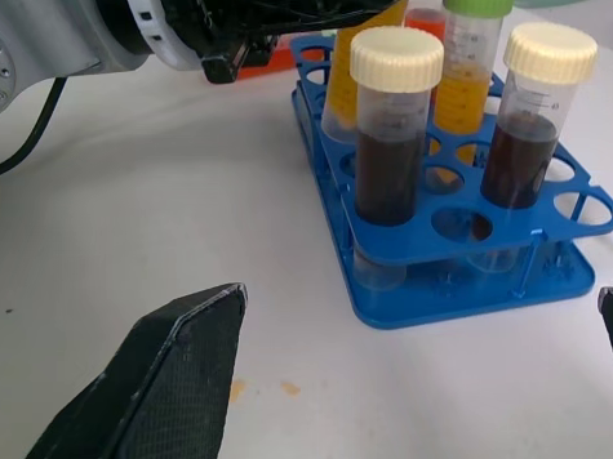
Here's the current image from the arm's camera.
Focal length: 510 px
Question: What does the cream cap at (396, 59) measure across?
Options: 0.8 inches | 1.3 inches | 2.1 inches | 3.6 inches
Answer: 1.3 inches

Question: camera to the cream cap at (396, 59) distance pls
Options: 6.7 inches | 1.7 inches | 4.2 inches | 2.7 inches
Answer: 6.7 inches

